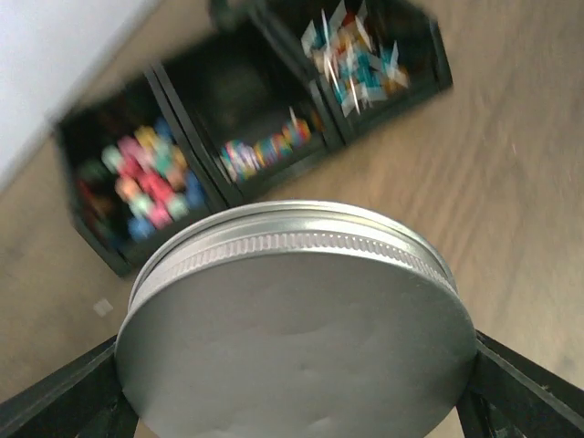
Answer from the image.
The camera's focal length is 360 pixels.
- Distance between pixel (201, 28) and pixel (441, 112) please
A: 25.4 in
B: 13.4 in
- B: 13.4 in
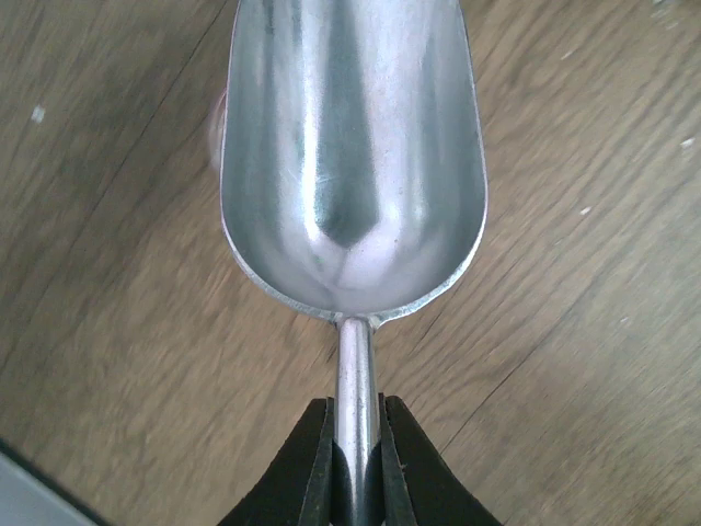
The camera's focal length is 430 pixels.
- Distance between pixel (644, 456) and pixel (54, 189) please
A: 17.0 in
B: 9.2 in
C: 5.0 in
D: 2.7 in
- A: 17.0 in
